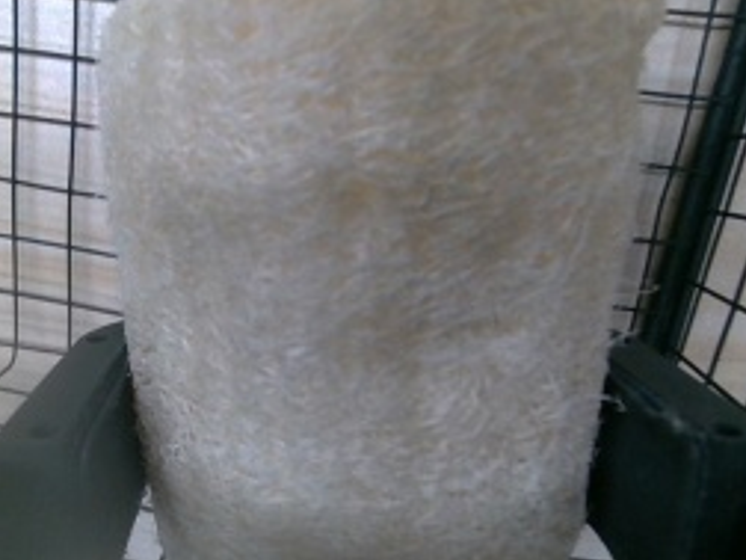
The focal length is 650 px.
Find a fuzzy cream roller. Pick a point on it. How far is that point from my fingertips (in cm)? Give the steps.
Where the fingertips would meet: pixel (343, 360), depth ≈ 11.2 cm
Fuzzy cream roller: pixel (368, 120), depth ≈ 5.4 cm
Forward = object depth − fingertip depth = 5.4 − 11.2 = -5.8 cm
Right of the fingertips ≈ -0.2 cm
Down from the fingertips ≈ -2.3 cm
Straight-line distance = √(forward² + right² + down²) = √((-5.8)² + (-0.2)² + (-2.3)²) = 6.2 cm
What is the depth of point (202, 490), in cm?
7.6
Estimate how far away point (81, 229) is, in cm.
14.0
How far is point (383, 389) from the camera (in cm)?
6.5
